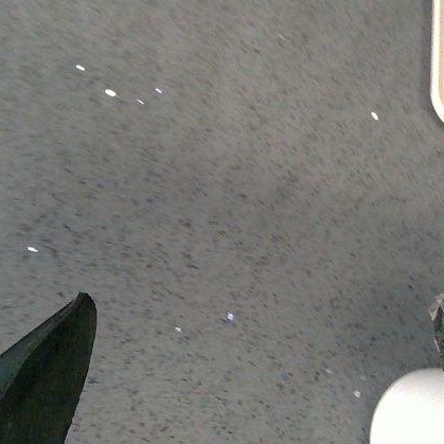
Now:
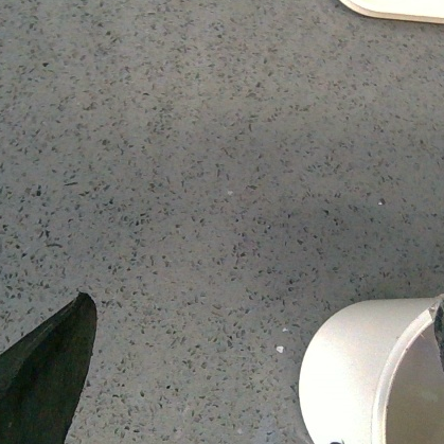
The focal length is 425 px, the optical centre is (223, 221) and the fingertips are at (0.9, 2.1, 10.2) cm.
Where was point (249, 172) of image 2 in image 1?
[351, 242]
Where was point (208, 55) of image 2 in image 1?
[331, 145]
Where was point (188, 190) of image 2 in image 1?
[300, 246]
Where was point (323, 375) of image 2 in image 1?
[400, 420]
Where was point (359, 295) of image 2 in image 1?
[430, 363]
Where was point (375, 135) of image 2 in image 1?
out of view
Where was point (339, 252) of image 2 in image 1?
[417, 323]
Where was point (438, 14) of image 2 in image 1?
out of view
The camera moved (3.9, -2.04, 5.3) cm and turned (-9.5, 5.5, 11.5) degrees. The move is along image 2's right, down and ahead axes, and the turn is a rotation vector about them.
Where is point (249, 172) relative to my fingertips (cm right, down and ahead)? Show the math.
Same point in image 1: (351, 242)
Lens distortion: small
Corrected for the turn = (351, 242) rotated by (9.5, -5.5, -11.5) degrees = (303, 150)
Disparity in x = 303 - 249 = 54 px
Pixels from centre = 303 - 223 = 80 px
Depth = (focal length * move right - pixels from centre * move ahead) / disparity = (425 * 3.9 - 80 * 5.3) / 54 = (1657.5 - 424) / 54 = 1233.5 / 54 = 22.8 cm
Right of the camera = (x - centre x) * depth / focal length = (249 - 223) * 22.8 / 425 = 1.4 cm
Down from the camera = (y - centre y) * depth / focal length = (172 - 221) * 22.8 / 425 = -2.6 cm
Offset = (right, down, depth) - fingertips = (1.4, -2.6, 22.8) - (0.9, 2.1, 10.2) = (0.5, -4.7, 12.6) cm
Would closing now pinch that exact spot? no
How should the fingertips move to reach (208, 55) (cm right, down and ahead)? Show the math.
Same point in image 1: (331, 145)
Lens distortion: small
Corrected for the turn = (331, 145) rotated by (9.5, -5.5, -11.5) degrees = (268, 55)
Disparity in x = 268 - 208 = 60 px
Pixels from centre = 268 - 223 = 45 px
Depth = (focal length * move right - pixels from centre * move ahead) / disparity = (425 * 3.9 - 45 * 5.3) / 60 = (1657.5 - 238.5) / 60 = 1419 / 60 = 23.6 cm
Right of the camera = (x - centre x) * depth / focal length = (208 - 223) * 23.6 / 425 = -0.8 cm
Down from the camera = (y - centre y) * depth / focal length = (55 - 221) * 23.6 / 425 = -9.2 cm
Offset = (right, down, depth) - fingertips = (-0.8, -9.2, 23.6) - (0.9, 2.1, 10.2) = (-1.7, -11.3, 13.4) cm
Would closing now pinch that exact spot? no
